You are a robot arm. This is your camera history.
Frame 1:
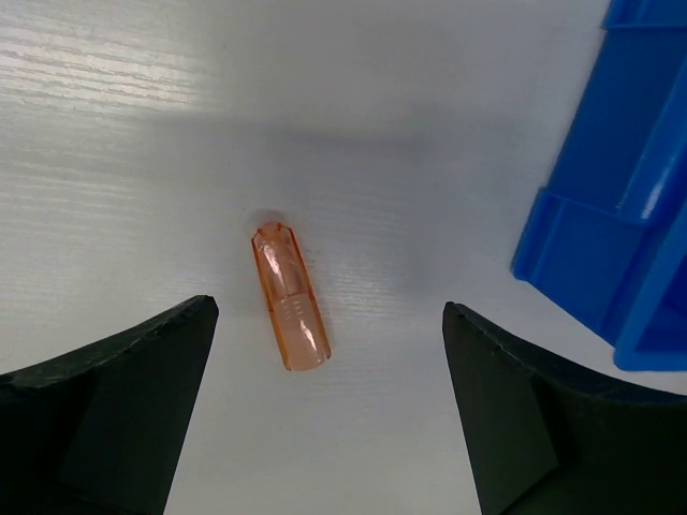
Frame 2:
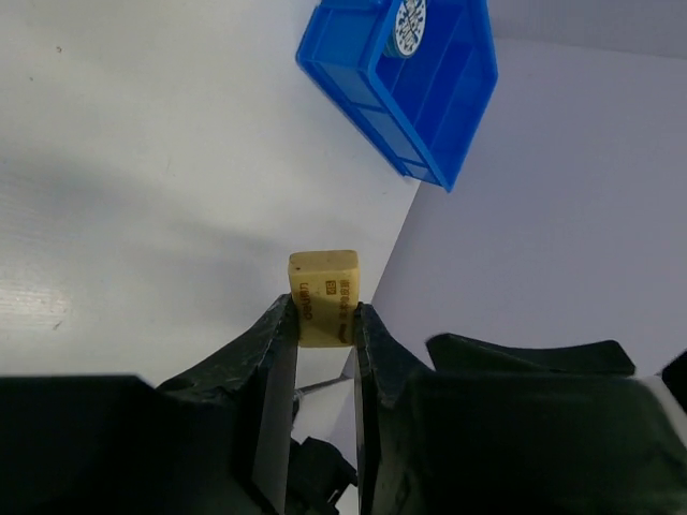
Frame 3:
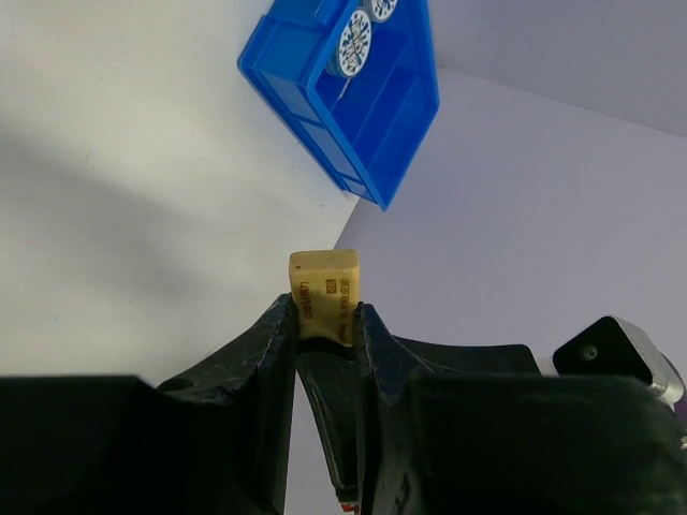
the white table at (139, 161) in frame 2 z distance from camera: 29.8 cm
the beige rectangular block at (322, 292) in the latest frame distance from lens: 13.4 cm
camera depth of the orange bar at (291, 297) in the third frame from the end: 20.9 cm
